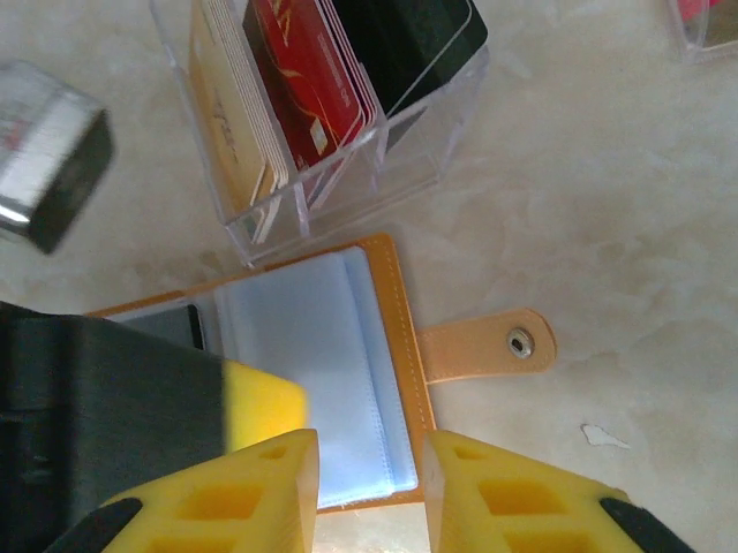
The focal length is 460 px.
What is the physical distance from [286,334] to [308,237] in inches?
1.67

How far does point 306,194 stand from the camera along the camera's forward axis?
15.8 cm

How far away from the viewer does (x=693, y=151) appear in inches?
6.47

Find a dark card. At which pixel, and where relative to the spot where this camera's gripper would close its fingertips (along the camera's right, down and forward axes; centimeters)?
(185,328), offset (-8.0, -1.5, 10.3)

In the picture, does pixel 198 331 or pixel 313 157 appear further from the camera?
pixel 198 331

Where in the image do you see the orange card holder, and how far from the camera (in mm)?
[398, 346], 181 mm

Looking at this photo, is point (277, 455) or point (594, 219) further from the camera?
point (594, 219)

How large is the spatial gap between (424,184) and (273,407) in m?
0.108

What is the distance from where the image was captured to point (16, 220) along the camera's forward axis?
115 millimetres

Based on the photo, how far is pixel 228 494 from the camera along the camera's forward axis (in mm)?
71

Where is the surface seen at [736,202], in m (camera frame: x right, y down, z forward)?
(0.130, -0.028, 0.159)

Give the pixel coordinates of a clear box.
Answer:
(346, 196)

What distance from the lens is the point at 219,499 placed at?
0.071 meters

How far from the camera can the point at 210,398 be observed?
0.364 ft

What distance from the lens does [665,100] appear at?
0.168 m

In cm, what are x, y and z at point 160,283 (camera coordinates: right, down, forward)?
(-9.9, 0.1, 21.5)

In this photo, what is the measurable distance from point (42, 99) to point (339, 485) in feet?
0.512

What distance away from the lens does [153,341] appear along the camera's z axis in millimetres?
105

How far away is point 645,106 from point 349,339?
0.470ft

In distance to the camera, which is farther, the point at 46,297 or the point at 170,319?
the point at 46,297
